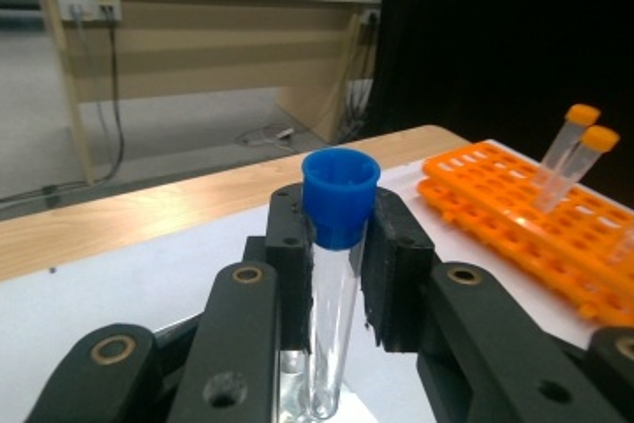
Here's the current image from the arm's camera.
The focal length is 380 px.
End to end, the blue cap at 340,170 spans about 2.6 centimetres.
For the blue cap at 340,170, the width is 1.7 centimetres.
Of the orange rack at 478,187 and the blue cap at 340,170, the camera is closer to the blue cap.
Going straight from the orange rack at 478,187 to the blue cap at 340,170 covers 31.9 centimetres.
